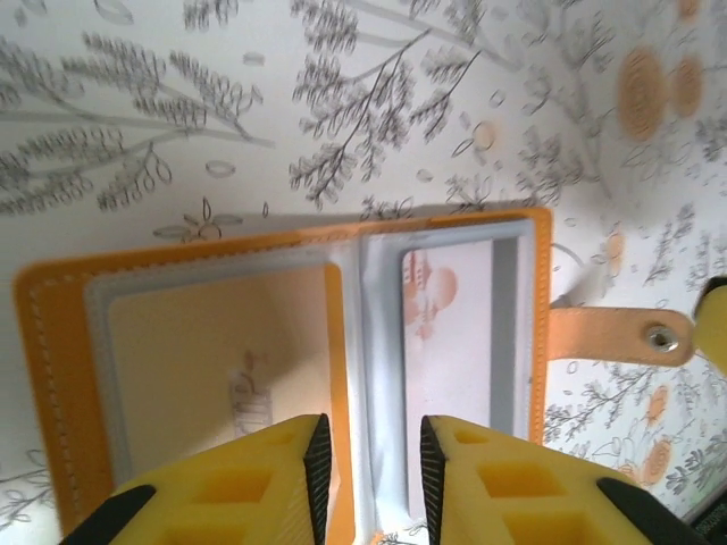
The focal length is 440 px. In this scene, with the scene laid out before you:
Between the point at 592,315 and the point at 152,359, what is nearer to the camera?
the point at 152,359

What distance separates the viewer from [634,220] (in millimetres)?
203

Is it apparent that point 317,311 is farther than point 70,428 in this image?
Yes

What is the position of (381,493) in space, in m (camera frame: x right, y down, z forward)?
(0.004, 0.067, 0.135)

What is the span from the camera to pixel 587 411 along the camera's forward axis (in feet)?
0.67

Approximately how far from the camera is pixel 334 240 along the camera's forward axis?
4.75 inches

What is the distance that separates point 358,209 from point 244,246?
35mm

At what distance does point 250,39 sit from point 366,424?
0.347 ft

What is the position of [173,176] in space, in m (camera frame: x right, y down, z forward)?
(-0.044, -0.022, 0.100)

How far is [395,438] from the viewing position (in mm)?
135

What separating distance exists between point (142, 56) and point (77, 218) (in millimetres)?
37

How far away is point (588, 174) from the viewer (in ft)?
0.59

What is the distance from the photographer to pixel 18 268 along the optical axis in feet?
0.29

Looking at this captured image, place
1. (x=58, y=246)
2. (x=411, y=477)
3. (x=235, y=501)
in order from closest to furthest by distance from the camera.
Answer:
(x=235, y=501), (x=58, y=246), (x=411, y=477)

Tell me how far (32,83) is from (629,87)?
20.7 cm

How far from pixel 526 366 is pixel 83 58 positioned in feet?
0.52

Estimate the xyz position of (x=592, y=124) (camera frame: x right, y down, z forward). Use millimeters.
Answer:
(90, -60, 176)

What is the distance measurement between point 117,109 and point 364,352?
0.09 meters

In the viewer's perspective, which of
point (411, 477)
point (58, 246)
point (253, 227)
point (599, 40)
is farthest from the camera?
point (599, 40)

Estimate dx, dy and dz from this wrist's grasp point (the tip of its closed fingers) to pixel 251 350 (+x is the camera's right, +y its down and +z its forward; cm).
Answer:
(-3.0, -1.6, 1.4)

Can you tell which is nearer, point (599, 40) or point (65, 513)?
point (65, 513)

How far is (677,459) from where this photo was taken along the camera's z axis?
26.6 cm

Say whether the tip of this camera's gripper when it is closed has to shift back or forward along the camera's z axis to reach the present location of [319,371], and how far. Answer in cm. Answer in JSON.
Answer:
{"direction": "forward", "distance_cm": 2.5}

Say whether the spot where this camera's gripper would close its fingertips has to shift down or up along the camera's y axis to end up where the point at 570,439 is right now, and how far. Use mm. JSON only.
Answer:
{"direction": "down", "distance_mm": 42}

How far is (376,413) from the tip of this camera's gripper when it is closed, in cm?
3.7

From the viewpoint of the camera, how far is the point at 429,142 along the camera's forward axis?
0.14m

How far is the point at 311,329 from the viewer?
0.381ft
